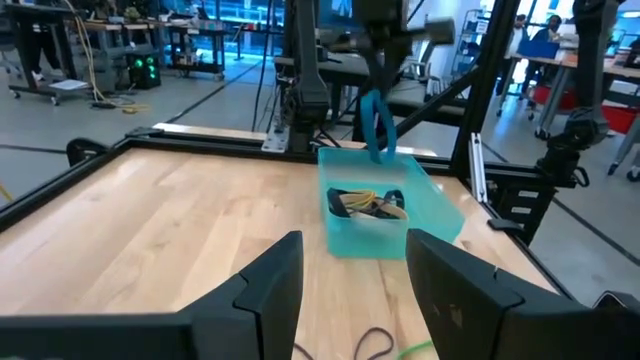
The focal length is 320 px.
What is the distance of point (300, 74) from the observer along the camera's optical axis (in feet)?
2.11

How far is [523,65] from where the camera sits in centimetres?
473.2

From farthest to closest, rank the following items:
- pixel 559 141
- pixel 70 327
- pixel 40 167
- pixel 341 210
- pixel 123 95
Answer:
pixel 123 95 > pixel 40 167 > pixel 559 141 > pixel 341 210 > pixel 70 327

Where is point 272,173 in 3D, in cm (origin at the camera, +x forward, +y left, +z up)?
(64.6, 10.0, 2.0)

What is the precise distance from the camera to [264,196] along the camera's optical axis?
560 mm

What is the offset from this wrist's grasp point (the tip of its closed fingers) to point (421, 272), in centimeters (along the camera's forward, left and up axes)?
(-1.8, -1.8, -0.6)

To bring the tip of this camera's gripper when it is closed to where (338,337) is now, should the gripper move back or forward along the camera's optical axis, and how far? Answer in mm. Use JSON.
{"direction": "forward", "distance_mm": 212}

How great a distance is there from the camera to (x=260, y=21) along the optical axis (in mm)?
5118

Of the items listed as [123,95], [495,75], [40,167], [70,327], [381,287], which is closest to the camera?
[70,327]

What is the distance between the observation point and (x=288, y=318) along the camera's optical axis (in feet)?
0.27

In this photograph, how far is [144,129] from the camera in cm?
73.3

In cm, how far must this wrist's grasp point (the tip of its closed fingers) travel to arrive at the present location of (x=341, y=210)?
34.5

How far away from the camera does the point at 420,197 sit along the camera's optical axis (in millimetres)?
553

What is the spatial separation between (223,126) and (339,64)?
2360 millimetres

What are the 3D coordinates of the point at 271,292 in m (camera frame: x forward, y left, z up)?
(0.066, 0.010, -0.022)

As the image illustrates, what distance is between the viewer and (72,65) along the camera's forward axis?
3909 mm

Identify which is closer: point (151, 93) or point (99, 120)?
point (99, 120)

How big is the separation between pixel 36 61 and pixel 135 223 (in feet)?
15.20

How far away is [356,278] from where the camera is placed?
0.40 m

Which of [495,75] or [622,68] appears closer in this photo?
[495,75]

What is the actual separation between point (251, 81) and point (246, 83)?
0.336ft

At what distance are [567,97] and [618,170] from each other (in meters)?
1.25

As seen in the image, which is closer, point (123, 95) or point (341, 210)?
point (341, 210)

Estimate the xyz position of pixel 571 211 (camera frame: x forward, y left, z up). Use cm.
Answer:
(241.9, -187.8, -21.1)

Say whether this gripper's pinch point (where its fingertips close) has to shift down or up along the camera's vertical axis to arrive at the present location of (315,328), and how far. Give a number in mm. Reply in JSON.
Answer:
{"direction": "down", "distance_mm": 128}

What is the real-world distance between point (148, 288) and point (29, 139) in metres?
3.29

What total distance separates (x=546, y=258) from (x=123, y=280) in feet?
7.03
